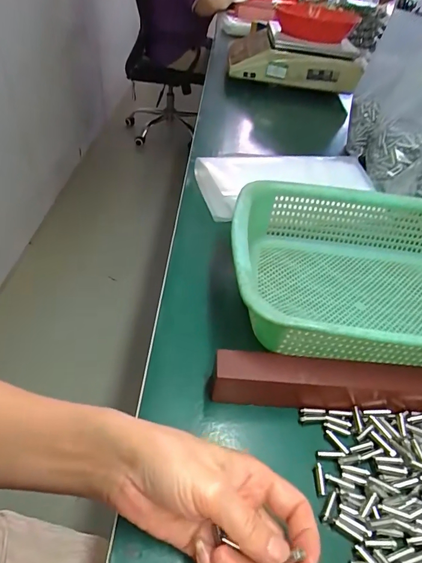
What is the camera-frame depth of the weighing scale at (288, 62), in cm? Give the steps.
Edge pixels: (229, 46), (364, 67)
Real size parallel to the image plane ≈ 37.5 cm
Size in the image = √((364 - 229)² + (67 - 46)²) = 137 px
Focal length ≈ 370 px
Depth = focal length · real size / size in the image = 370 · 37.5 / 137 = 101.3 cm
